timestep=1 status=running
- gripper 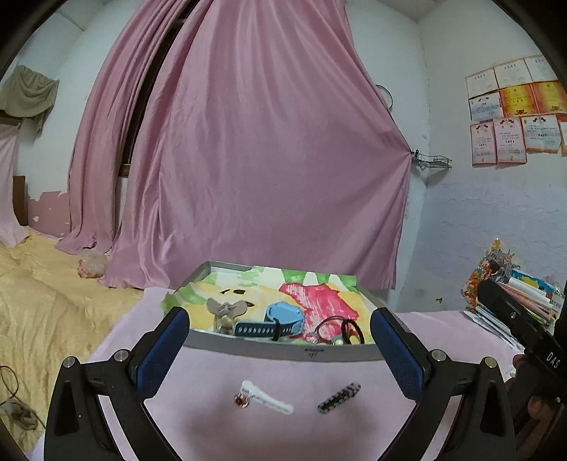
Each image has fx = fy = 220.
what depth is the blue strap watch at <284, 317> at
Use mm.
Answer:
Around 278 mm.
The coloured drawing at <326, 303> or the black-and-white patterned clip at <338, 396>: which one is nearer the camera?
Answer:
The black-and-white patterned clip.
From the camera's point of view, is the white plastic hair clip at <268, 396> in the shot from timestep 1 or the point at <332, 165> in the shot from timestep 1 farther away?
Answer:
The point at <332, 165> in the shot from timestep 1.
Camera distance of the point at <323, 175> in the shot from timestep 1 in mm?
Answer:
Around 1080 mm.
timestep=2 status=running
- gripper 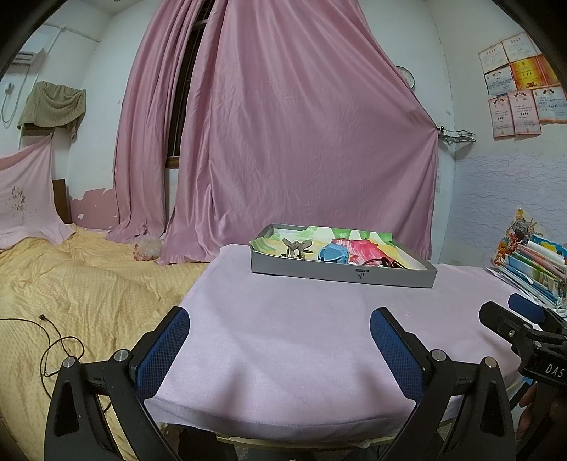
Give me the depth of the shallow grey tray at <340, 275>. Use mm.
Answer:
Around 342 mm.
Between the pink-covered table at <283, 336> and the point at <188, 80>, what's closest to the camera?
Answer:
The pink-covered table at <283, 336>.
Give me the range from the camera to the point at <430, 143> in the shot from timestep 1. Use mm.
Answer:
Around 1188 mm.
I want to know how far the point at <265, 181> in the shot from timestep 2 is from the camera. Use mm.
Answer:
Around 1119 mm.
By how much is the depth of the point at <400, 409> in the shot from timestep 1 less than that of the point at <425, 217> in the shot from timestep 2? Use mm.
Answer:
1003 mm.
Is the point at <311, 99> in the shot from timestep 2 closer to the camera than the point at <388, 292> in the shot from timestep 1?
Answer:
Yes.
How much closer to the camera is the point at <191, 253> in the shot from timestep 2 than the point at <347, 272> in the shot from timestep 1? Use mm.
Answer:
214 mm.
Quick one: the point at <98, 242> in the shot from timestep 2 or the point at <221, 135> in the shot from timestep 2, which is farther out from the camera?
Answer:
The point at <98, 242> in the shot from timestep 2.
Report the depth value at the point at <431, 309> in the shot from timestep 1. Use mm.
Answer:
Around 1082 mm.
